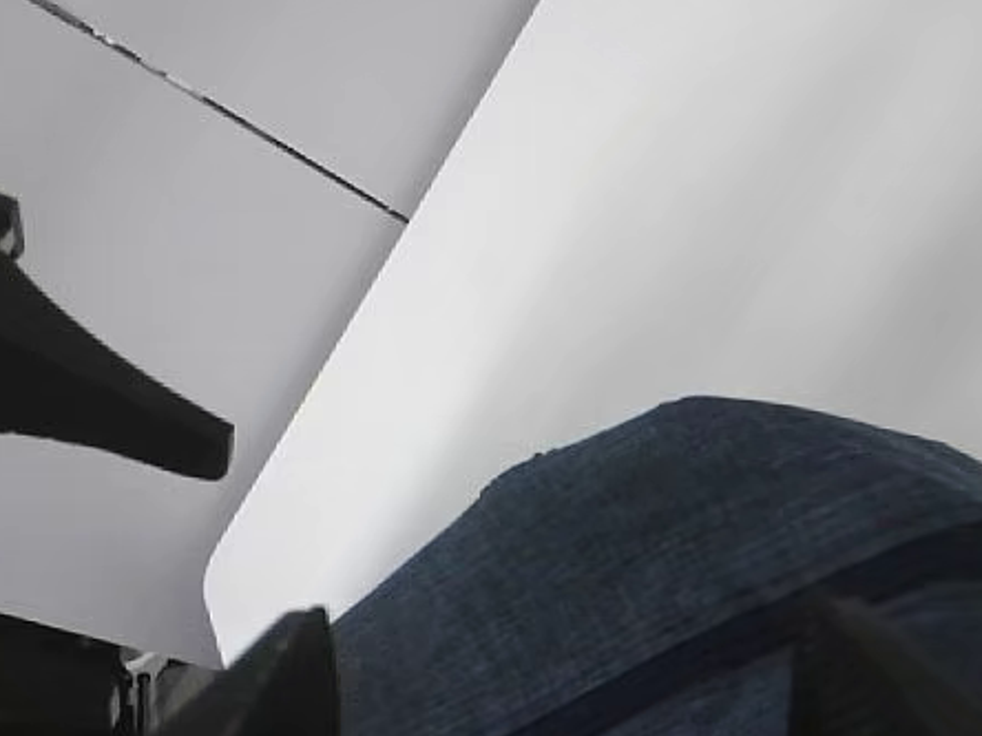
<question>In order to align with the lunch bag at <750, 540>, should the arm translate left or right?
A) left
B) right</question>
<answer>B) right</answer>
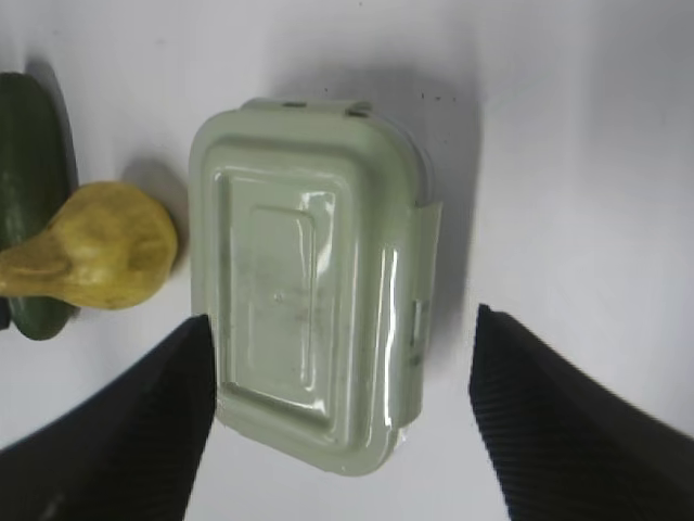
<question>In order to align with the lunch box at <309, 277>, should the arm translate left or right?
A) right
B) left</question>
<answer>B) left</answer>
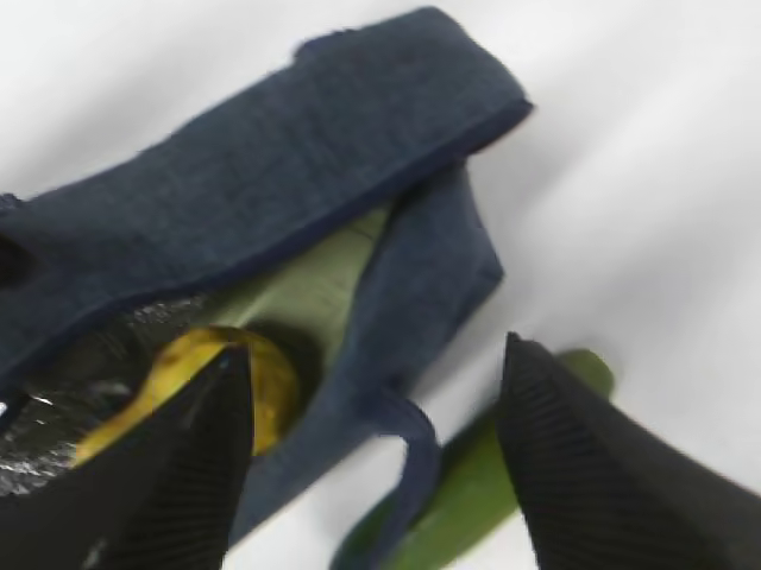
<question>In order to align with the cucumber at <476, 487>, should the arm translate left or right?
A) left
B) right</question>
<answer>B) right</answer>
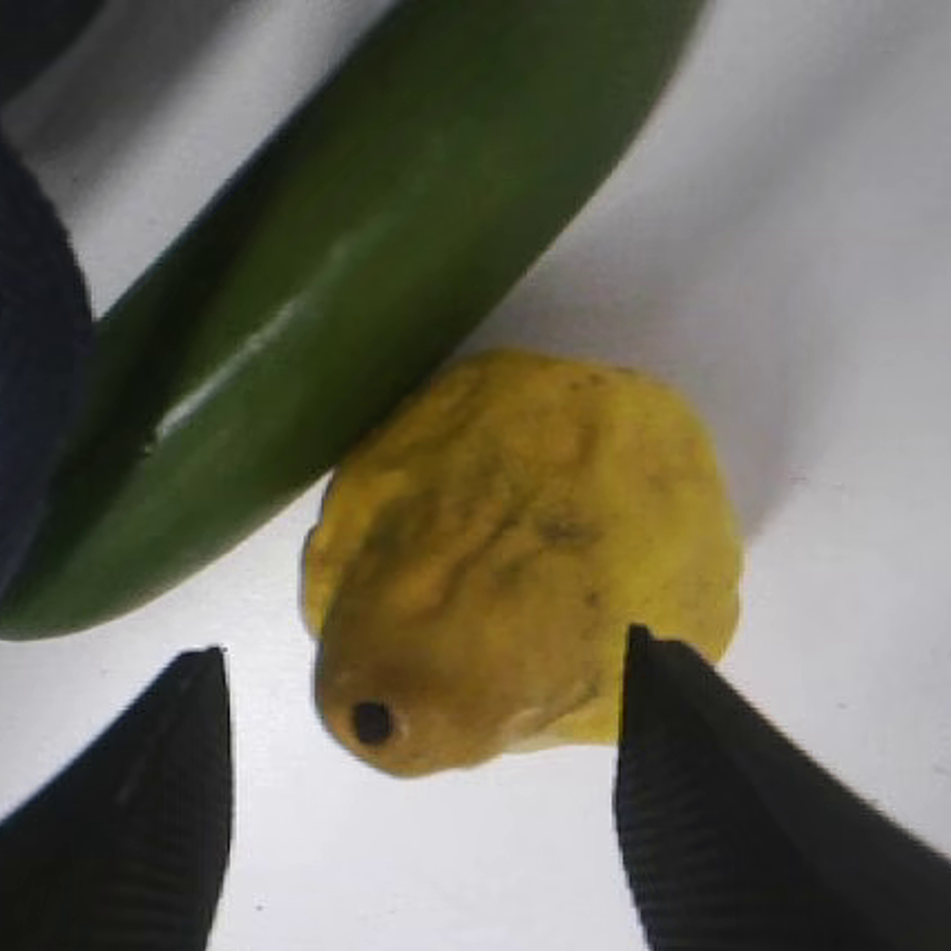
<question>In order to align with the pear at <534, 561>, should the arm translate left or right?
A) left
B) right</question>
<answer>B) right</answer>
